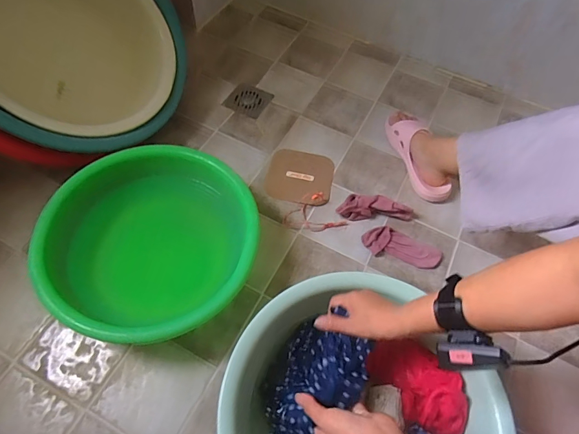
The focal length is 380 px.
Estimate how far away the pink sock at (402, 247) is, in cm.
76.7
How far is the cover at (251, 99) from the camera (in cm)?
97.2
